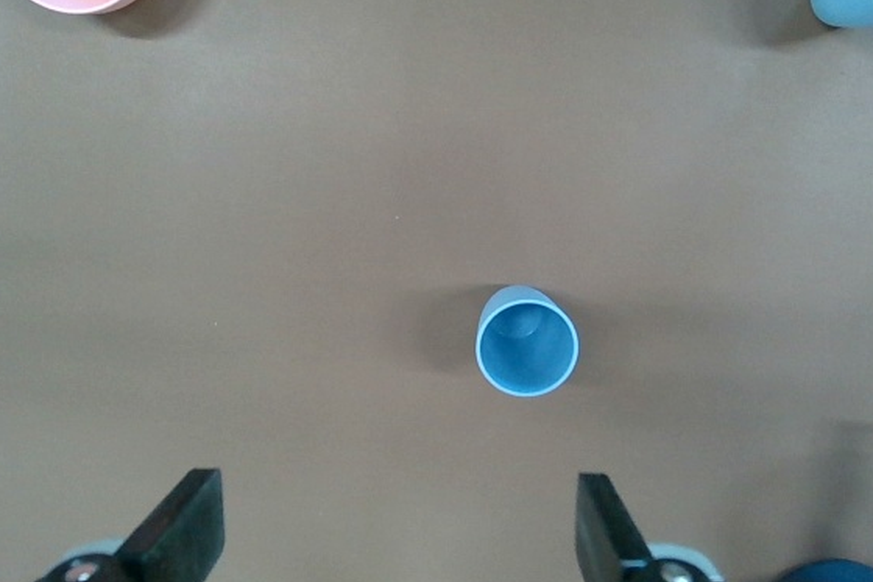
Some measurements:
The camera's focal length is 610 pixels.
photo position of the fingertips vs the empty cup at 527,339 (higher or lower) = lower
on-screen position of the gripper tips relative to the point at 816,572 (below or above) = above
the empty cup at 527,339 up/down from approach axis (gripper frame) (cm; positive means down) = 5
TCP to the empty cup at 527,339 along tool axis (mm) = 391
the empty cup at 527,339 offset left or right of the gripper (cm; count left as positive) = -9
